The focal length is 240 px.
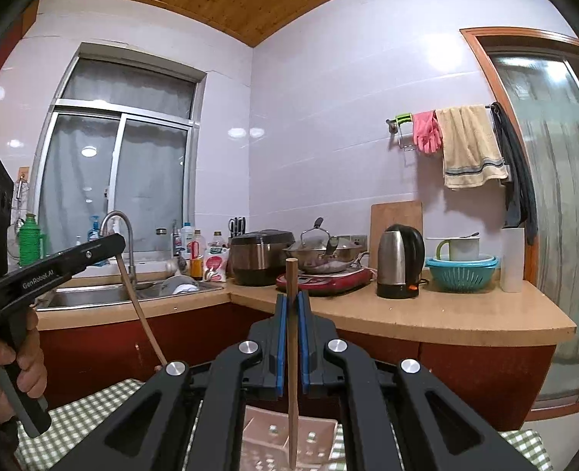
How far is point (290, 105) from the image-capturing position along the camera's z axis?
1.473 metres

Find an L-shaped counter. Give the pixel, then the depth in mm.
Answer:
[443,317], 451 mm

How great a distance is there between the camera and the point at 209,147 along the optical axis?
1505mm

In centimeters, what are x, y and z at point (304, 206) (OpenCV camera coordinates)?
(8.8, -17.4, 139.6)

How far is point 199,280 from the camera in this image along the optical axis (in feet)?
3.861

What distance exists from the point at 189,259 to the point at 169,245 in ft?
0.885

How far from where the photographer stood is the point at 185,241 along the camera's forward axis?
1.246 meters

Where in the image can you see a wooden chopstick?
[292, 367]

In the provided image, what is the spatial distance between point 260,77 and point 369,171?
1369 millimetres

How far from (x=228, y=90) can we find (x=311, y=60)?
716 millimetres

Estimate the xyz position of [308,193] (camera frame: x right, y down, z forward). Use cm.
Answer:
(11.0, -25.0, 137.7)

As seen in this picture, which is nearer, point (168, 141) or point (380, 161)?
point (380, 161)

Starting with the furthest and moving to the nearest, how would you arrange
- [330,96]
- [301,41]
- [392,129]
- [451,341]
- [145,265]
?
1. [301,41]
2. [330,96]
3. [145,265]
4. [392,129]
5. [451,341]

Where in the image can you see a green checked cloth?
(82, 413)

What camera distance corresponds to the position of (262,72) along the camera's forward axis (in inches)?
66.89

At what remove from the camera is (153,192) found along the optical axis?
138.2 cm

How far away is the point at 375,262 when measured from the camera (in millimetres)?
1040

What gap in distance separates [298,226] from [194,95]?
1366 millimetres

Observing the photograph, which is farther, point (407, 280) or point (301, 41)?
point (301, 41)

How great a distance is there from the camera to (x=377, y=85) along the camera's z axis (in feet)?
3.418
